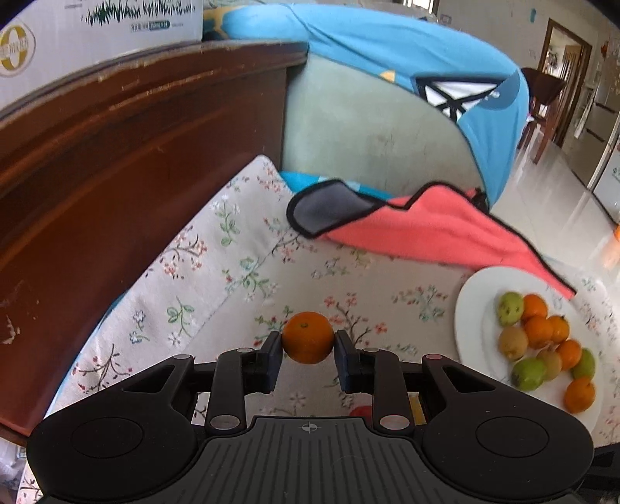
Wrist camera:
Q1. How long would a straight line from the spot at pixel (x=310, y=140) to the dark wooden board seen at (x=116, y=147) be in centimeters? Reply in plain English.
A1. ~28.6 cm

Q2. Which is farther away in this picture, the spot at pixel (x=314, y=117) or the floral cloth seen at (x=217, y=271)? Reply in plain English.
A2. Farther: the spot at pixel (x=314, y=117)

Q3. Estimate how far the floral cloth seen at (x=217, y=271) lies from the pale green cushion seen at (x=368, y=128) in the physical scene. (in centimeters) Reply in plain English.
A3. Straight line: 25.7 cm.

